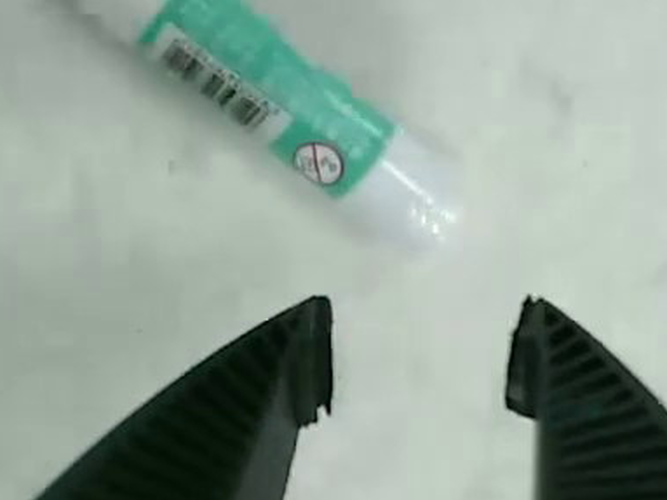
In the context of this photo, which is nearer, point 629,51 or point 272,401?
point 272,401

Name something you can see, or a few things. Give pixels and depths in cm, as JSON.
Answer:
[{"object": "glue stick", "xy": [265, 86], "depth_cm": 15.1}]

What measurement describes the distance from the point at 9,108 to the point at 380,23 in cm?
7.6

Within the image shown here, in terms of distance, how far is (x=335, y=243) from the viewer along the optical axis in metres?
0.169

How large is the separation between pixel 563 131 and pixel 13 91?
0.114 meters

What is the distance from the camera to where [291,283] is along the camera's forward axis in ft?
0.560

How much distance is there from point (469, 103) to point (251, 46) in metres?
0.048

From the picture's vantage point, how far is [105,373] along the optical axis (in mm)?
173

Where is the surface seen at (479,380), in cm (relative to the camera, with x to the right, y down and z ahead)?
(3.4, 3.0, 18.2)

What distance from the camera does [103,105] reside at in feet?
0.518

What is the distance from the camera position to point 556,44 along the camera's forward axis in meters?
0.164

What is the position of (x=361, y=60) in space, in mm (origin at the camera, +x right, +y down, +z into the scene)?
(6, -39, 161)

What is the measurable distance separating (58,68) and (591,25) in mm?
110

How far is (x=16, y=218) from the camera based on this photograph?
0.162 m

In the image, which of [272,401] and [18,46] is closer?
[272,401]

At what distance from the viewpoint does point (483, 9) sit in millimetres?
160

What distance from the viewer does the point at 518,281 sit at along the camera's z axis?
0.176 m
